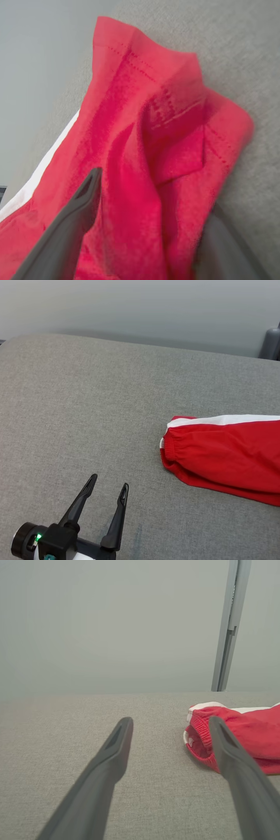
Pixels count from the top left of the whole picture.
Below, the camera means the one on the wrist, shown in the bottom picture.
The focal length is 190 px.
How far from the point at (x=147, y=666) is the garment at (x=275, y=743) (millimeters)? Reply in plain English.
A string stretched from the garment at (x=275, y=743) to the point at (x=147, y=666) would measure 561 millimeters.

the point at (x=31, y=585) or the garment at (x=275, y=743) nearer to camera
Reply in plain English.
Of the point at (x=31, y=585) and the garment at (x=275, y=743), the lower depth value goes to the garment at (x=275, y=743).

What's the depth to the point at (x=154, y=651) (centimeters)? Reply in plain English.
Seen from the camera, the point at (x=154, y=651) lies at a depth of 70.4 centimeters.

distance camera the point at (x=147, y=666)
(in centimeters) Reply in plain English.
The estimated depth of the point at (x=147, y=666) from the camera is 72.6 centimeters.

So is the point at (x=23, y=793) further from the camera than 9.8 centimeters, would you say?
yes

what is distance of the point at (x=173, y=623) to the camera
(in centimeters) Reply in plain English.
In camera coordinates, the point at (x=173, y=623) has a depth of 66.8 centimeters.

